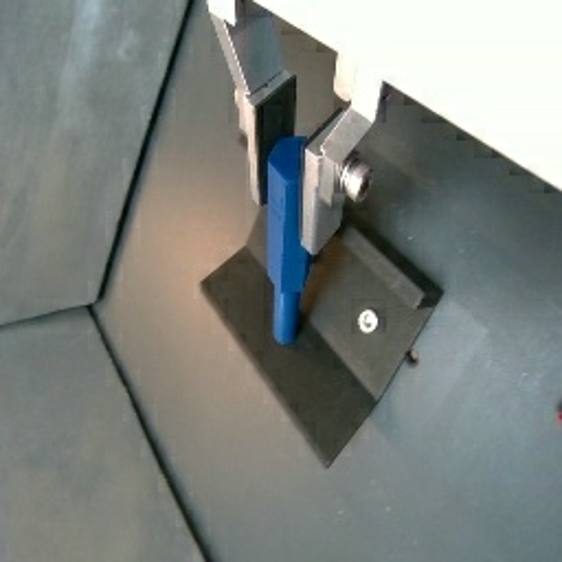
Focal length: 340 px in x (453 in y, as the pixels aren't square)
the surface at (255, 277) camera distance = 9 in
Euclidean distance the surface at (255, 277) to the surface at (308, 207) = 4 in
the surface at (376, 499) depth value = 8 in
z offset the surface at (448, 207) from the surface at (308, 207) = 2 in
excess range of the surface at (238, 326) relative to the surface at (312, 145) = 4 in
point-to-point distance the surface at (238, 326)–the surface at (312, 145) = 5 in
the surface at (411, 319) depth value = 7 in
